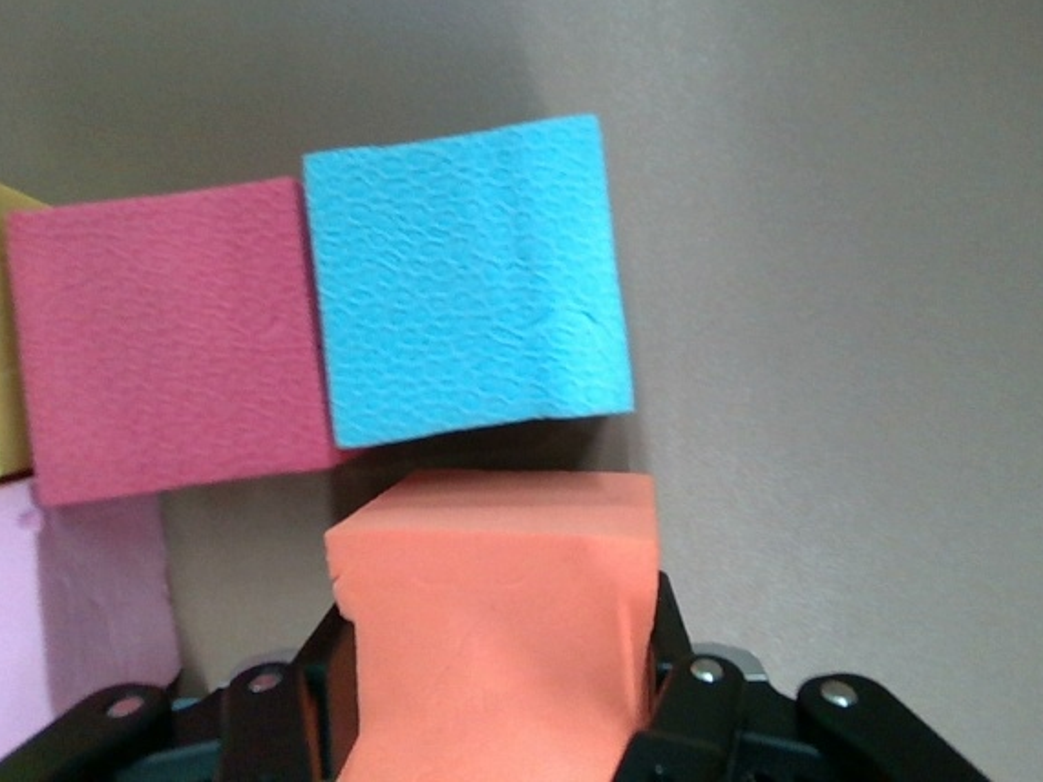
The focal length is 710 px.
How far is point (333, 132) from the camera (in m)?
0.203
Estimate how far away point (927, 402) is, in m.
0.199
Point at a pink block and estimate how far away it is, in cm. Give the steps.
Position in the image: (168, 307)
Edges: (22, 361), (315, 322)
Size in the image = √((315 - 22)² + (361 - 322)²) = 296 px
Physical size ≈ 6.0 cm
Distance from the camera = focal length × physical size / size in the image = 710 × 6.0 / 296 = 14.4 cm
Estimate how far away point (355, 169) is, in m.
0.143
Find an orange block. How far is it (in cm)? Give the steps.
Position in the image: (497, 591)
Edges: (357, 626), (651, 626)
Size in the image = 651 - 357 = 294 px
Physical size ≈ 5.3 cm
Distance from the camera = focal length × physical size / size in the image = 710 × 5.3 / 294 = 12.8 cm
